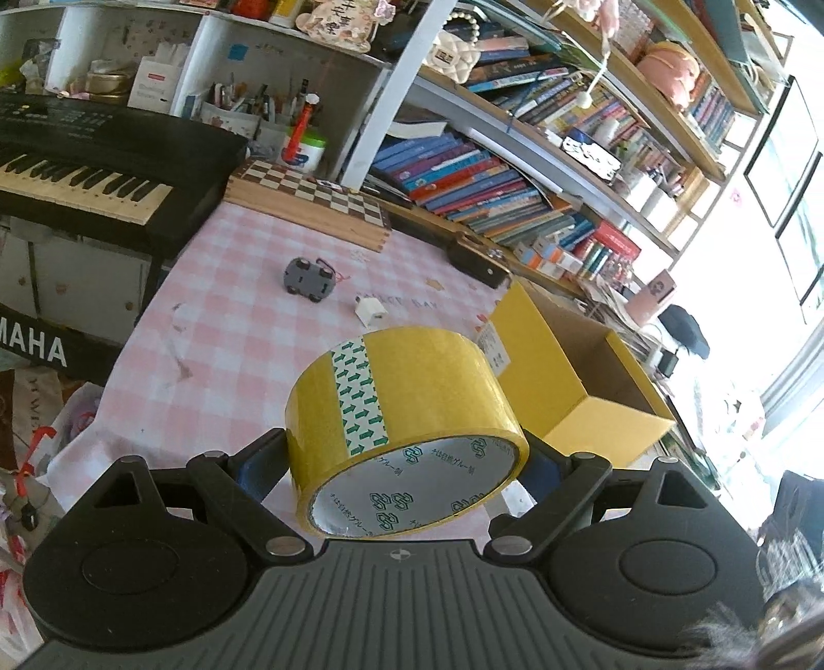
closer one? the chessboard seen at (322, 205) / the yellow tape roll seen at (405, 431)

Pretty sure it's the yellow tape roll.

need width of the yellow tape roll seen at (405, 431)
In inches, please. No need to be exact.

My estimate is 3 inches.

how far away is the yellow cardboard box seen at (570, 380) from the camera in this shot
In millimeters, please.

It's about 364 millimeters away.

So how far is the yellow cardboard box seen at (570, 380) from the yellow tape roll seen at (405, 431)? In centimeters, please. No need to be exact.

Around 32 centimeters.

